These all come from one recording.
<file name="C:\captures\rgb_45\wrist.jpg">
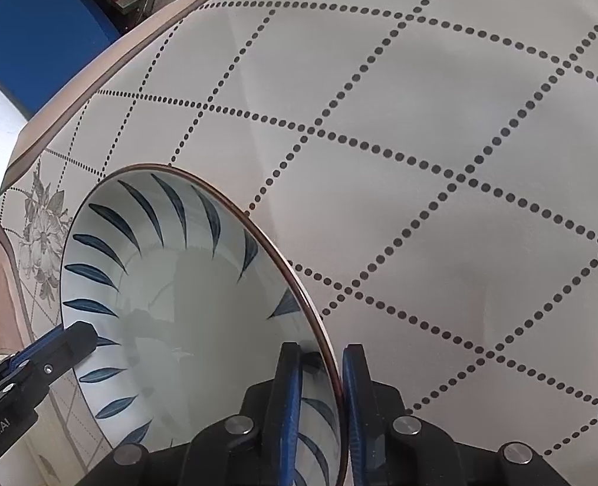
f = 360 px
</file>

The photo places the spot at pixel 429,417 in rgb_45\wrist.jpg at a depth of 13.5 cm.
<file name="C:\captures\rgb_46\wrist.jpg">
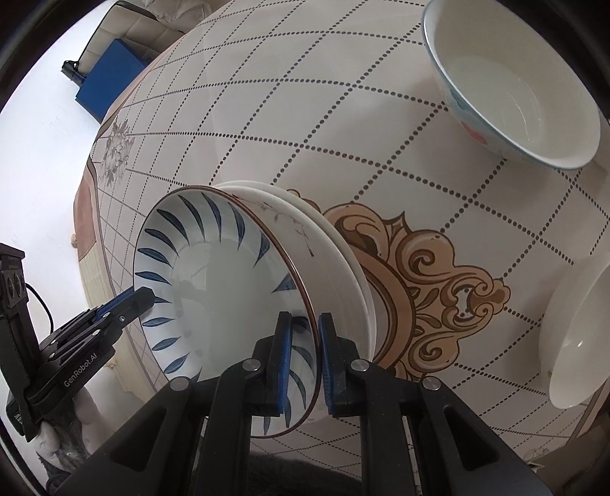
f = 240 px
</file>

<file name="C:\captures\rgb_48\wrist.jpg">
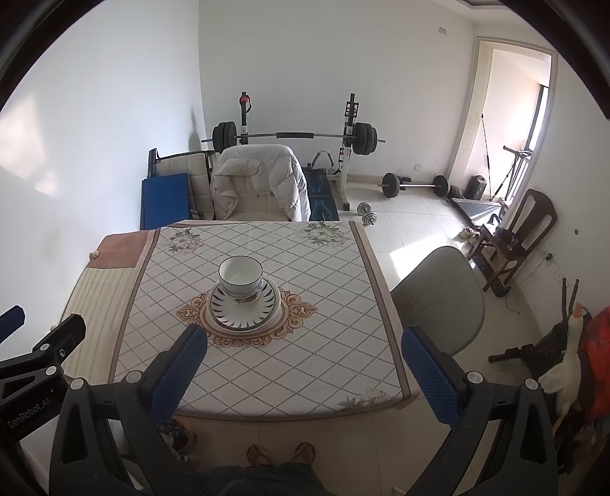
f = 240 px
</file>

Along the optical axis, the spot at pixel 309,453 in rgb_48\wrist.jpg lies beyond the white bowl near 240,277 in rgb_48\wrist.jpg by 28.2 cm.
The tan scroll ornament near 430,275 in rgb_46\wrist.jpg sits 14.4 cm from the camera.
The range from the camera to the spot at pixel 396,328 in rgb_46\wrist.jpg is 16.1 cm.
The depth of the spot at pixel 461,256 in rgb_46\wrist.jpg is 13.2 cm.
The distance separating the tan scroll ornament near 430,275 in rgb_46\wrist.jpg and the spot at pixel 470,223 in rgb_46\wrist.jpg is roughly 4.6 cm.
